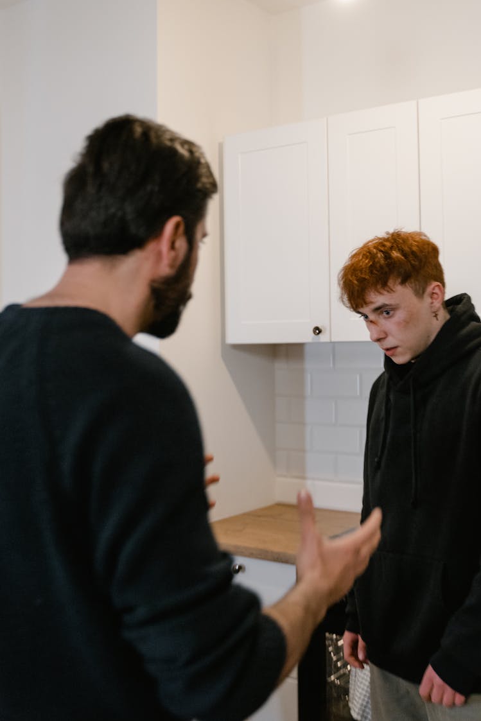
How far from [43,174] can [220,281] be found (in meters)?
0.77

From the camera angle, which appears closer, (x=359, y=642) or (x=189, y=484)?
(x=189, y=484)

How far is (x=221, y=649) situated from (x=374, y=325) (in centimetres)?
102

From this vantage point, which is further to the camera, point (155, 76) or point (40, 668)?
point (155, 76)

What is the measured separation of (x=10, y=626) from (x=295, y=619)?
33 centimetres

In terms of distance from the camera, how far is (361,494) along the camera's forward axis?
9.00ft

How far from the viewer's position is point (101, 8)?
103 inches

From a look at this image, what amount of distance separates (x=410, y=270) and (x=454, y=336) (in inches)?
6.8

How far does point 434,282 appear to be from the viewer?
5.42 feet

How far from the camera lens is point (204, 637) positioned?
77 centimetres

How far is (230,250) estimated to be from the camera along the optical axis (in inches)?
106

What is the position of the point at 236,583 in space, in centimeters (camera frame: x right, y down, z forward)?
(-1, 27, 88)

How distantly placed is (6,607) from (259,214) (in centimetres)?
199

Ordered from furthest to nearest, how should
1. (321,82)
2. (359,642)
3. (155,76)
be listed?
(321,82), (155,76), (359,642)

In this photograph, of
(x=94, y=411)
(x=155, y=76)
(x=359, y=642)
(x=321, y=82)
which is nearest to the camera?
(x=94, y=411)

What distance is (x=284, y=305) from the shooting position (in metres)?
2.57

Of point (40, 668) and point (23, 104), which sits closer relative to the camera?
point (40, 668)

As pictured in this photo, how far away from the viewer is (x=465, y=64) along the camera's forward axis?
2.60m

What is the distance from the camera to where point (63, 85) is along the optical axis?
2700 mm

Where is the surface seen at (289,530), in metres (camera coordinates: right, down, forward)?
(0.17, 0.58, 2.52)

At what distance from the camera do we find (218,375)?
2711mm

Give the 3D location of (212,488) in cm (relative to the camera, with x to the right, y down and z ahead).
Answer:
(-10, 46, 267)

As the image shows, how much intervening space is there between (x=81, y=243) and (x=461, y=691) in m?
1.13
